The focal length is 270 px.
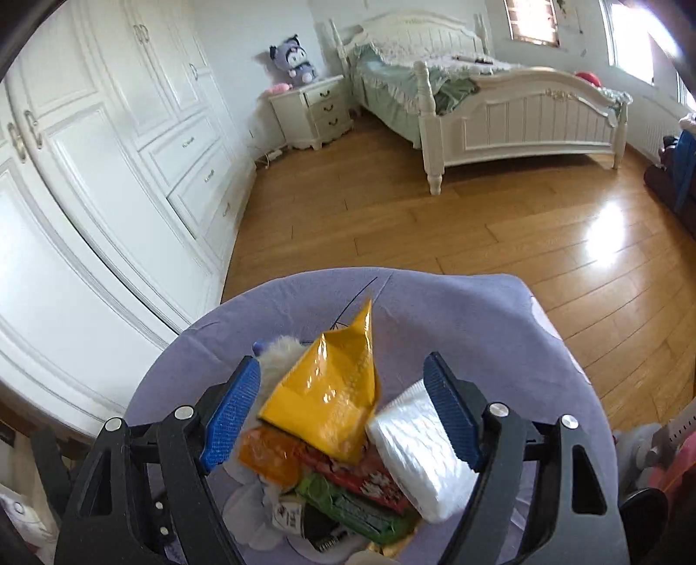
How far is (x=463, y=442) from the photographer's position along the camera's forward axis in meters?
0.067

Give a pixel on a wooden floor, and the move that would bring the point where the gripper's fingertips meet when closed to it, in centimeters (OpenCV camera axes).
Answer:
[435,226], offset (41.2, -31.9, 98.1)

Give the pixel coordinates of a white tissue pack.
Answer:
(422, 448)

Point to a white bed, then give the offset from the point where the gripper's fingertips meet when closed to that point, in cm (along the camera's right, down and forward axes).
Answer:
(479,96), offset (63.9, -94.5, 75.1)

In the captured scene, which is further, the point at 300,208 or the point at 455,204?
the point at 300,208

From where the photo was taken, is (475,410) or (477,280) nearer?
(475,410)

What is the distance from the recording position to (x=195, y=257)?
3.298 feet

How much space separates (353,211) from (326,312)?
3.825ft

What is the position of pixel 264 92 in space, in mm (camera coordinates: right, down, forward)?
(-695, -1783, 1846)

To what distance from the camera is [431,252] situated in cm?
102.6

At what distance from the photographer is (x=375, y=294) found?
25.5 centimetres

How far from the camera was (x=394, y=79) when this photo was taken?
1.152 meters

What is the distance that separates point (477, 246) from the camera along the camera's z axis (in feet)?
3.211

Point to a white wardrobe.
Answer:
[109, 174]

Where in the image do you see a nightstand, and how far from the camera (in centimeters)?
(313,109), 188.7 centimeters

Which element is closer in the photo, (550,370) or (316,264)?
(550,370)

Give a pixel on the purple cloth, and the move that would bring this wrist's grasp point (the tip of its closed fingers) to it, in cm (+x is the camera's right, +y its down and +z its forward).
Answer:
(457,313), offset (9.9, -1.7, 8.9)

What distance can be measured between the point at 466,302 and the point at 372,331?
89mm

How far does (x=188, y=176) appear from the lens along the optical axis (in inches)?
40.06

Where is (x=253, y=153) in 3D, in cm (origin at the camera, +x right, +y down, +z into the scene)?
(-79.2, -122.5, 207.7)

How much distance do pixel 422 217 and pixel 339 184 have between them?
25.28 inches

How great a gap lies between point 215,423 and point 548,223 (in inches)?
54.42

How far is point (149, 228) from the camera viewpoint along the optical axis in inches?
28.70
